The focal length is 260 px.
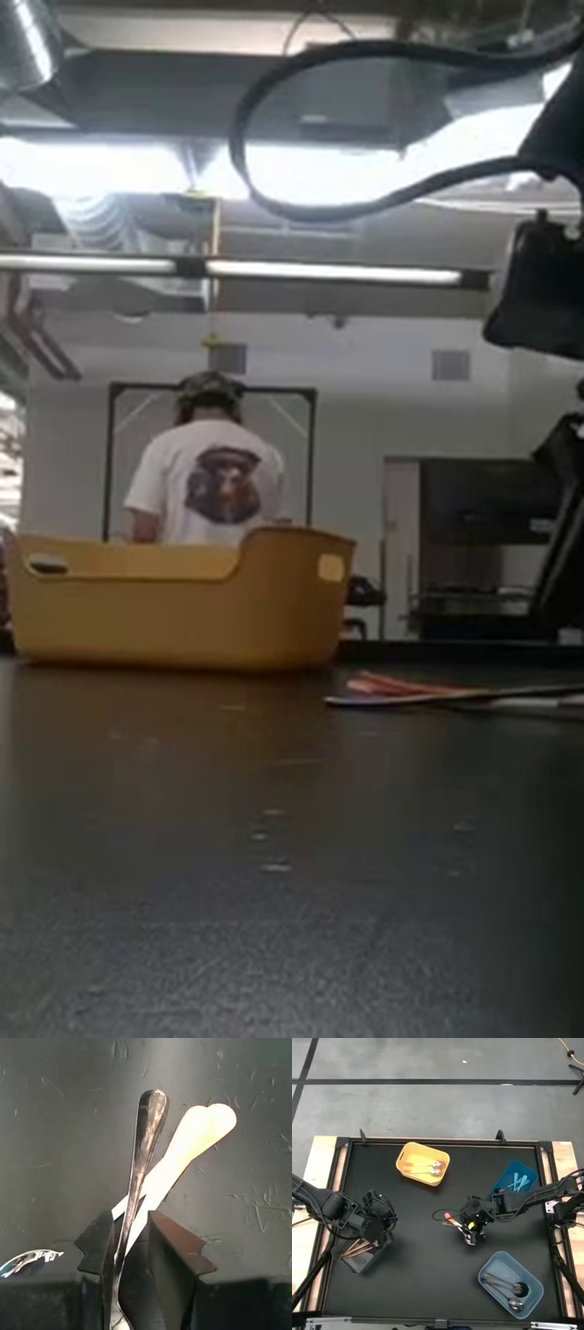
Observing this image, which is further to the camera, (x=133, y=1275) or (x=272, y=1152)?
(x=272, y=1152)

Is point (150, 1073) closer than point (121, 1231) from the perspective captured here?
No

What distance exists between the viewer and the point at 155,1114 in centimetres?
16.7

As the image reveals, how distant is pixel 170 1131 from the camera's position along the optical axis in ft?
0.542

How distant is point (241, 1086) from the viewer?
176 mm

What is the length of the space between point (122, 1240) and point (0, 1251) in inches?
2.85

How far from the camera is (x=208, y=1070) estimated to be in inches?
6.95

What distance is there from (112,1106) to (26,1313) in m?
0.149

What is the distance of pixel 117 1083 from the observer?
170 mm

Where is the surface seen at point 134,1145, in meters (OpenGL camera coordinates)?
(-0.008, 0.024, -0.163)

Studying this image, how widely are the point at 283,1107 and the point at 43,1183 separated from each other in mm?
154

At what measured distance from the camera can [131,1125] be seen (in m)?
0.166

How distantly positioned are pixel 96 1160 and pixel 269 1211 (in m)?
0.104

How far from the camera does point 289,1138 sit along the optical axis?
171 mm

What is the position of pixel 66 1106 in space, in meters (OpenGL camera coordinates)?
(-0.051, 0.050, -0.166)

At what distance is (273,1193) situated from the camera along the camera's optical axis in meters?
0.163

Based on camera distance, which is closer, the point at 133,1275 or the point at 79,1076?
the point at 133,1275

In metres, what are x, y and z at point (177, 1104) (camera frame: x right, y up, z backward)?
(0.019, 0.050, -0.170)

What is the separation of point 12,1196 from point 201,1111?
0.127 m

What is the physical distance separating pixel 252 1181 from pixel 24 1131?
0.142 m

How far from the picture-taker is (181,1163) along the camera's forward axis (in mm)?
160
